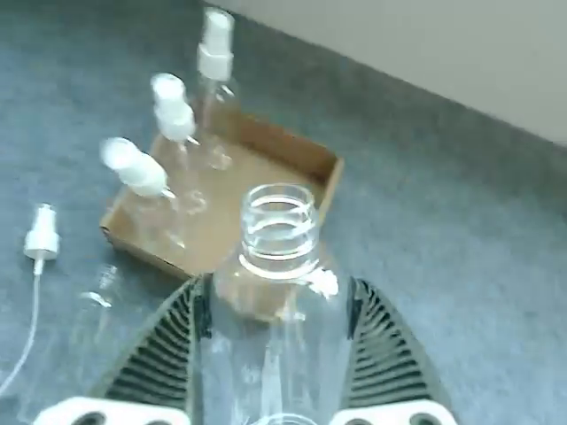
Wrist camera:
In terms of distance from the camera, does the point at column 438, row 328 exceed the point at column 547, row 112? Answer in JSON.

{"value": false}

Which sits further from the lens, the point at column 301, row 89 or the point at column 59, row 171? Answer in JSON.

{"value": "point at column 301, row 89"}

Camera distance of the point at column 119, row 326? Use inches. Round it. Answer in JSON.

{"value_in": 12}

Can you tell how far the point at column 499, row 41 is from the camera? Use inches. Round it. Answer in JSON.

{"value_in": 16}

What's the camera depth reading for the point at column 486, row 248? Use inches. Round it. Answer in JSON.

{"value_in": 15}

